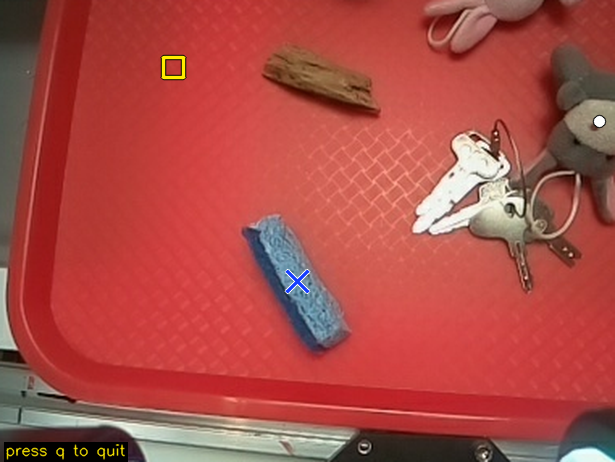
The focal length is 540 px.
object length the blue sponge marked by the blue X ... 7.1 cm
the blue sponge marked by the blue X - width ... 2.3 cm
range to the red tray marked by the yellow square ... 30.0 cm
